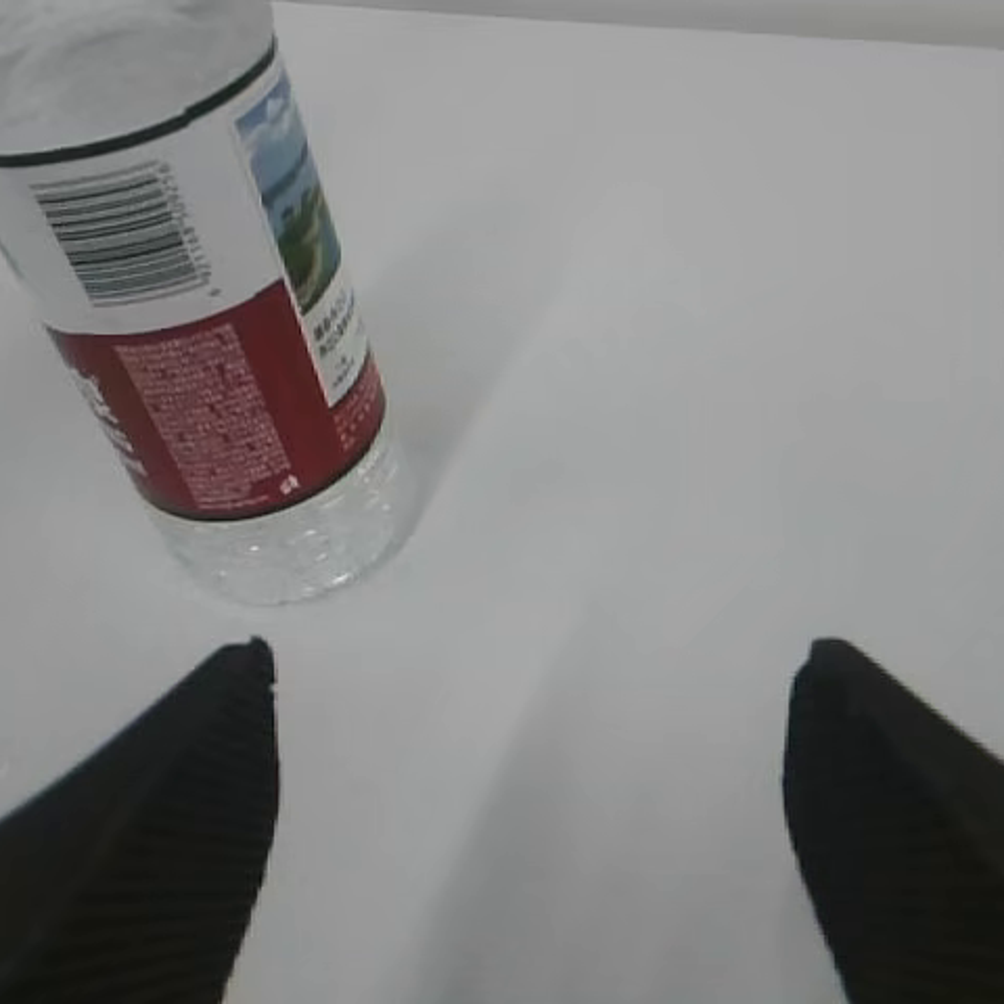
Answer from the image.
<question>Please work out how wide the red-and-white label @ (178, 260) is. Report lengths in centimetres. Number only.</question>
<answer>5.6</answer>
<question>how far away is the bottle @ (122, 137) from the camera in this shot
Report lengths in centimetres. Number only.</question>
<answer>16.6</answer>
